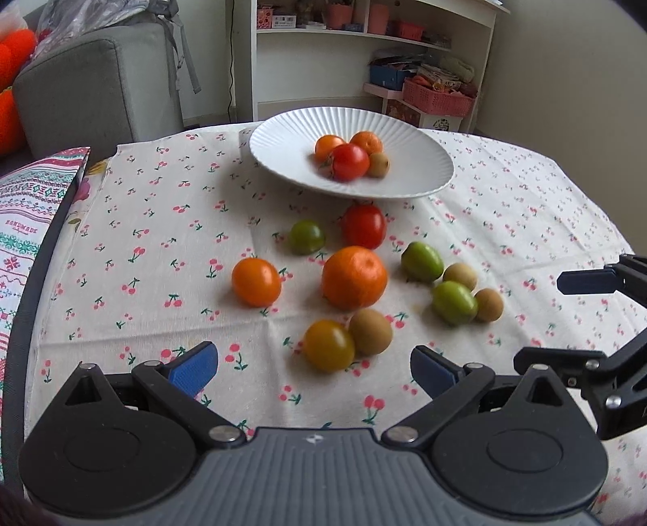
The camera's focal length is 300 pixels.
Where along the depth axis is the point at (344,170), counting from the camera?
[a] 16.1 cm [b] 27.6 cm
[b] 27.6 cm
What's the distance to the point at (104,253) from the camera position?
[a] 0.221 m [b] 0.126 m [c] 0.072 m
[a] 0.221 m
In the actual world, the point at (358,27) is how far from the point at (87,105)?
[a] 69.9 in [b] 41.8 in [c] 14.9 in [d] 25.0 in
[b] 41.8 in
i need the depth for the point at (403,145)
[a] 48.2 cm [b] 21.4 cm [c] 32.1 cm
[c] 32.1 cm
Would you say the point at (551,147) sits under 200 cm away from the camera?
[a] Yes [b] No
[a] Yes
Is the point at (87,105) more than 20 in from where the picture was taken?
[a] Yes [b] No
[b] No
